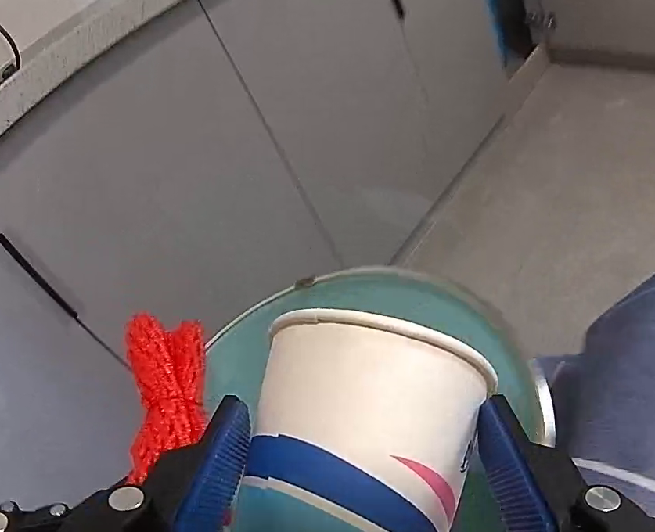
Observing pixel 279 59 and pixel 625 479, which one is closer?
pixel 625 479

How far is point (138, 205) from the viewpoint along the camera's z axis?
1.968ft

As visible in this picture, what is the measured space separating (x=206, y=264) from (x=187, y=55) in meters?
0.300

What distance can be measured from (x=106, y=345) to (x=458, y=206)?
903 millimetres

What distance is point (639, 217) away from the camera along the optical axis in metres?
0.943

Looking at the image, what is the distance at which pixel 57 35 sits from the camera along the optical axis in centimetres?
88.2

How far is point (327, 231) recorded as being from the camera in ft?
2.874

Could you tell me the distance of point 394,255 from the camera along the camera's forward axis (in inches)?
41.32

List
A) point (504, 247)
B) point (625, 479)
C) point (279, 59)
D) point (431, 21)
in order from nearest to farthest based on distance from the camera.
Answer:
point (625, 479), point (279, 59), point (431, 21), point (504, 247)

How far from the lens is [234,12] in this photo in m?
0.619

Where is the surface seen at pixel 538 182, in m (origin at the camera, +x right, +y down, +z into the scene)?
(0.533, -0.218, 1.140)

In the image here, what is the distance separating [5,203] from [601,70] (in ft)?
5.635

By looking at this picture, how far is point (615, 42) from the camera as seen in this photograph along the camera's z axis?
128.9 centimetres

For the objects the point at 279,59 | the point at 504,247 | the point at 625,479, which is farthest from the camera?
the point at 504,247

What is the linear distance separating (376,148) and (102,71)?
0.552m

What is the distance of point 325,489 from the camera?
9.8 centimetres

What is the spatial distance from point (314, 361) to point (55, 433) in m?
0.617

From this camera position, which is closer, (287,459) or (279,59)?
(287,459)

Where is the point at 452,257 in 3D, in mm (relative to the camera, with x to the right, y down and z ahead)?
(285, -20, 1081)

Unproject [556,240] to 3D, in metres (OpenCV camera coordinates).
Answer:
(0.511, -0.061, 0.996)

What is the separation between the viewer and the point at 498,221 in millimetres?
1102

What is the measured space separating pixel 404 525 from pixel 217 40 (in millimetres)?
663

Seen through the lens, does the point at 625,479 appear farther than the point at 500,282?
No
